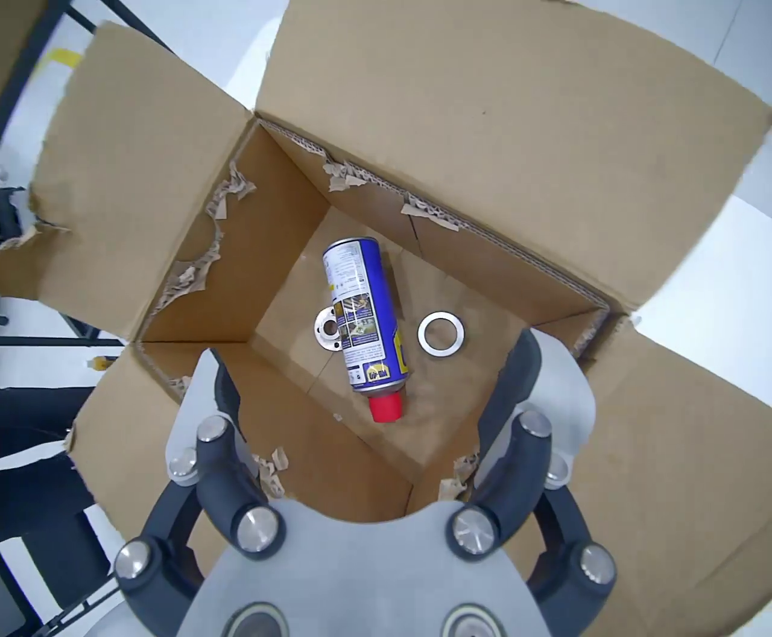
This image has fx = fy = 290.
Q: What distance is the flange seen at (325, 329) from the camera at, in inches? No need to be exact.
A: Roughly 15 in
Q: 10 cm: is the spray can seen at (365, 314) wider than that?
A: No
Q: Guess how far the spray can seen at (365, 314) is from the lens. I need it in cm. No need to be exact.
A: Roughly 29 cm
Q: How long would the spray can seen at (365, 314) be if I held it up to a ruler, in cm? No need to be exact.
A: Roughly 20 cm
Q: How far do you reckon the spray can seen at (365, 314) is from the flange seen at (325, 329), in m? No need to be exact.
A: Roughly 0.10 m
